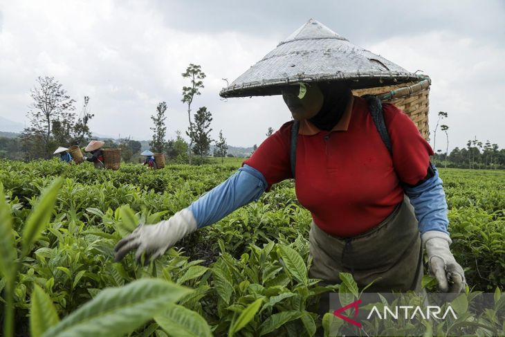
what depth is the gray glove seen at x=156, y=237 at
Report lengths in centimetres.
Approximately 115.6 centimetres.
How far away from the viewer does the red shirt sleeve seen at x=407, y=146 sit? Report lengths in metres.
Approximately 1.335 metres.
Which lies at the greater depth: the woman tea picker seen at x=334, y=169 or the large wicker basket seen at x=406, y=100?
The large wicker basket.
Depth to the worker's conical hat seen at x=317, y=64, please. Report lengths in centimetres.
Approximately 120.3 centimetres.
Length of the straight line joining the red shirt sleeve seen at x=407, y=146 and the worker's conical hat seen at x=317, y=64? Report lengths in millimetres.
Approximately 351 millimetres.
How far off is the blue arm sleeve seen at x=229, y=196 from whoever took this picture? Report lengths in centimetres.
Approximately 144.1 centimetres.
